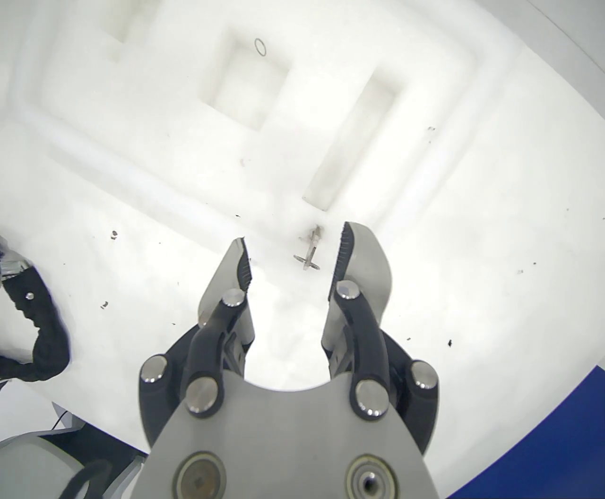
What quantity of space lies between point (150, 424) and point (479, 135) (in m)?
0.261

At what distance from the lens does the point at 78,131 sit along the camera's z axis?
0.515 feet

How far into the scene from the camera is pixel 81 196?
206 millimetres

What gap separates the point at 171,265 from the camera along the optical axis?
0.219 metres

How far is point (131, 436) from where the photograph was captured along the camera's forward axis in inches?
11.11

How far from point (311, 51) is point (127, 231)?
21.9cm

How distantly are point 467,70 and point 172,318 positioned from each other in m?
0.330

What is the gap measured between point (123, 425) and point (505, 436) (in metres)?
0.502

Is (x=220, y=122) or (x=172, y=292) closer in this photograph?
(x=220, y=122)

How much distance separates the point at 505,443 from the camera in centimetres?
25.3

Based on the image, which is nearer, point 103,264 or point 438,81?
point 438,81

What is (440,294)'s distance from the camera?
0.694 ft

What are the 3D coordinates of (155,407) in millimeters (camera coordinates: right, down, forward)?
(-41, 49, 62)

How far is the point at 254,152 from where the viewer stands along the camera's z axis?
0.161 metres

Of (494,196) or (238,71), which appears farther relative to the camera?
(494,196)

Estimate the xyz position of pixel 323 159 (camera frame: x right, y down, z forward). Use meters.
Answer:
(0.020, -0.057, 0.160)

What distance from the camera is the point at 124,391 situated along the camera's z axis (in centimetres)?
26.2
